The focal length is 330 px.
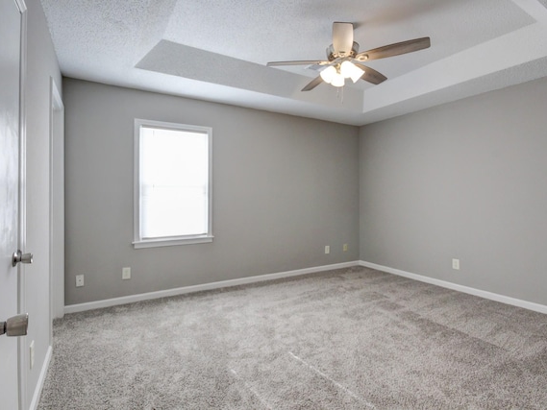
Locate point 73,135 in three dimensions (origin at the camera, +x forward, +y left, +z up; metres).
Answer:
(3.31, 2.03, 0.70)

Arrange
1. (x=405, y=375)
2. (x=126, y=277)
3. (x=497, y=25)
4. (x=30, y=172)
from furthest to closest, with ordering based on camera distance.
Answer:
1. (x=126, y=277)
2. (x=497, y=25)
3. (x=405, y=375)
4. (x=30, y=172)

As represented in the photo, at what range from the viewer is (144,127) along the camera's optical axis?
3.67 metres

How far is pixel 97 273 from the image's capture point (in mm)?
3432

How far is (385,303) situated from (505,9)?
2.88m

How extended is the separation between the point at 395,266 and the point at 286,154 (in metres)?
2.35

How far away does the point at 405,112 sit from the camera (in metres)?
4.64

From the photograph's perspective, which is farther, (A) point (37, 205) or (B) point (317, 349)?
(B) point (317, 349)

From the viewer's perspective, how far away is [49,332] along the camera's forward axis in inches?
93.7

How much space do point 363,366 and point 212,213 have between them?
2.51 metres

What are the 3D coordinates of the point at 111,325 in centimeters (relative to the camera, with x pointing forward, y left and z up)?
(298, 148, -110)

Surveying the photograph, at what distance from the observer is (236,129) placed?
4.28m

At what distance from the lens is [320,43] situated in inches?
124

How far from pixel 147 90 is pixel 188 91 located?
46cm

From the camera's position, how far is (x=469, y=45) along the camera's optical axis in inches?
127

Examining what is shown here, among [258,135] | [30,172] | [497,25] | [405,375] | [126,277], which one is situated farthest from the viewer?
[258,135]

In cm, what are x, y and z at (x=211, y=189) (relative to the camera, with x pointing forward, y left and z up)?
(406, 78, 19)

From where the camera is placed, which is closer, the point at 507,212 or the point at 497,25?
the point at 497,25

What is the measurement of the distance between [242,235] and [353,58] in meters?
2.58

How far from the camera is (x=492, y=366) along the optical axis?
2.29 metres

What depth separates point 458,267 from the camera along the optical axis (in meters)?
4.09

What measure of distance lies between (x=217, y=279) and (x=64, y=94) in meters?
2.64

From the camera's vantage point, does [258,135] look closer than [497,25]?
No
